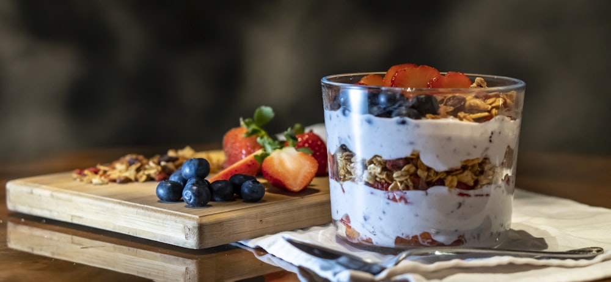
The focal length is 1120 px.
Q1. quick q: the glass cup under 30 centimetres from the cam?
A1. no

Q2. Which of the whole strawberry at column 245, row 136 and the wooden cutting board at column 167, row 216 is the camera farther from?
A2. the whole strawberry

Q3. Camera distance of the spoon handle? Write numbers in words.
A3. fifty centimetres

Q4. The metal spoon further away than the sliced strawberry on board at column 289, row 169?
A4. no

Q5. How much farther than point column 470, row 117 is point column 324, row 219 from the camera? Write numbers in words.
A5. ten centimetres

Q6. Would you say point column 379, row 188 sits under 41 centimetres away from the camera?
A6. no

